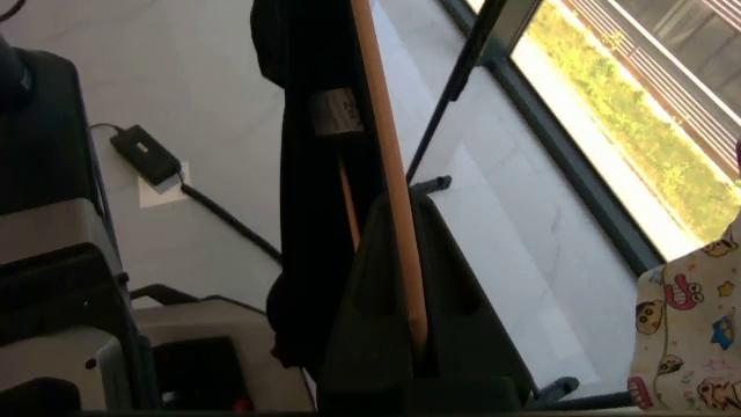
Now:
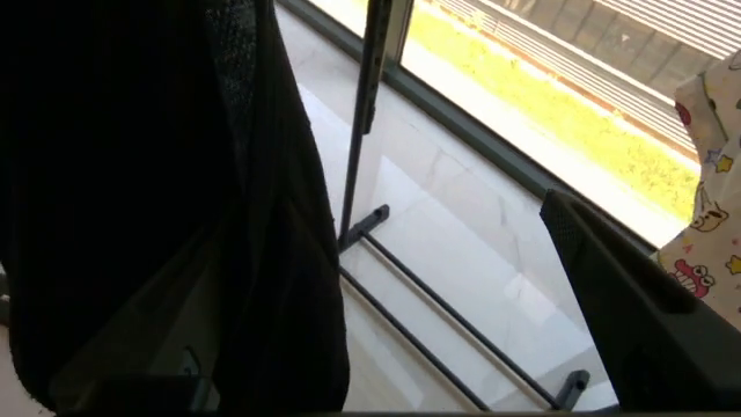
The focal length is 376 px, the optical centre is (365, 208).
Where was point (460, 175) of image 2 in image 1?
[528, 175]
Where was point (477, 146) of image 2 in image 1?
[555, 155]
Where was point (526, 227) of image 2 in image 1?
[573, 243]
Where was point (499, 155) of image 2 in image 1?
[572, 169]
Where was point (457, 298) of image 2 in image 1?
[484, 275]
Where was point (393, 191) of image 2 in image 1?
[458, 169]
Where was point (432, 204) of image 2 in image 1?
[492, 191]
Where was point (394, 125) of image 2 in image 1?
[482, 113]
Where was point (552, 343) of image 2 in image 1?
[555, 343]
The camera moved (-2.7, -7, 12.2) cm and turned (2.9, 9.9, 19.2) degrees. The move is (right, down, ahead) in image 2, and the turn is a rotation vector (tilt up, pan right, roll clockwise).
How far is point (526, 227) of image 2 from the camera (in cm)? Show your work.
Same point in image 1: (573, 243)
Lens distortion: small
Without the rotation = (573, 243) rotated by (-2.9, -9.9, -19.2) degrees = (499, 204)
Parallax in x = 499 - 526 = -27 px
Pixels from centre = 499 - 365 = 134 px
Depth = (focal length × move right - pixels from centre × move ahead) / parallax = (376 × (-2.7) - 134 × 12.2) / (-27) = (-1015.2 - 1634.8) / (-27) = -2650 / (-27) = 98.1 cm
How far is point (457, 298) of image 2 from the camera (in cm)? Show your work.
Same point in image 1: (484, 275)
Lens distortion: small
Without the rotation = (484, 275) rotated by (-2.9, -9.9, -19.2) degrees = (435, 260)
Parallax in y = 260 - 298 = -38 px
Pixels from centre = 260 - 208 = 52 px
Depth = (focal length × move down - pixels from centre × move ahead) / parallax = (376 × (-7) - 52 × 12.2) / (-38) = (-2632 - 634.4) / (-38) = -3266.4 / (-38) = 86.0 cm
